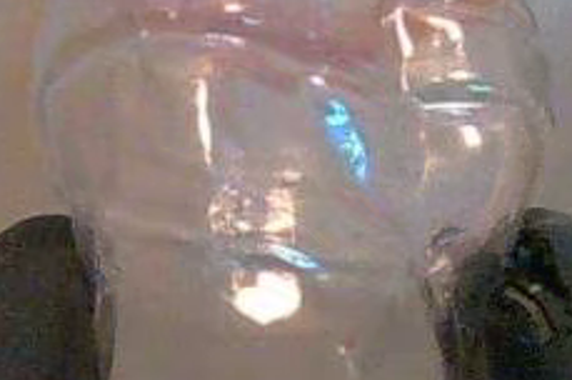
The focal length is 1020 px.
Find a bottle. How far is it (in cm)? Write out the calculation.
Position in the image: (293, 68)
Edge pixels: (61, 187), (530, 187)
Size in pixels = 530 - 61 = 469 px
True size ≈ 4.2 cm
Distance = focal length * true size / size in pixels = 1020 * 4.2 / 469 = 9.1 cm
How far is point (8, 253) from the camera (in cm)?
9.0
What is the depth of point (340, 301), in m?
0.083
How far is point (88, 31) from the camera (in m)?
0.096
